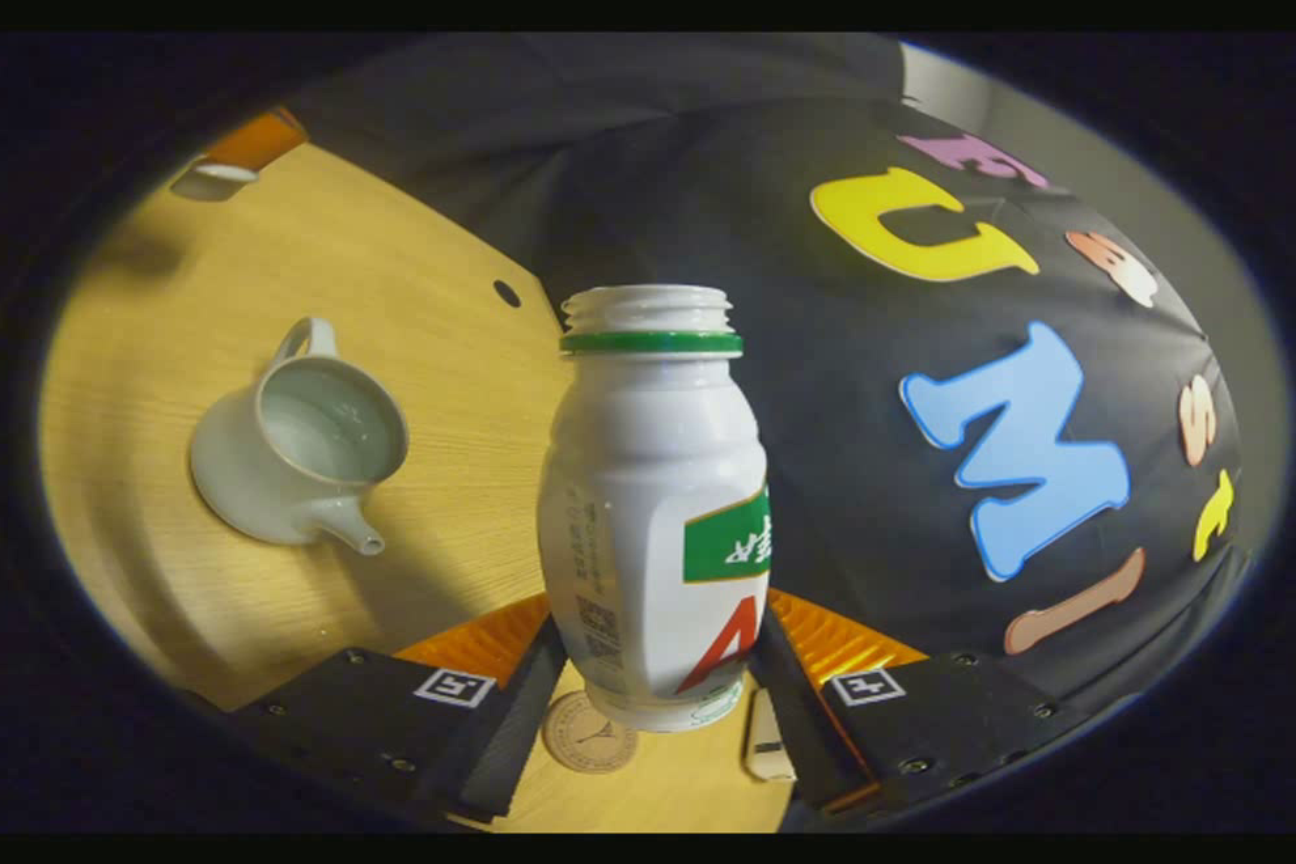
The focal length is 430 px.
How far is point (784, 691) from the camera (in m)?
0.092
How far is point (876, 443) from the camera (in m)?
0.453
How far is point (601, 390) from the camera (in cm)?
8.4
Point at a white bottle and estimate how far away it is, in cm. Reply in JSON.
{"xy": [653, 481], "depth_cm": 8.2}
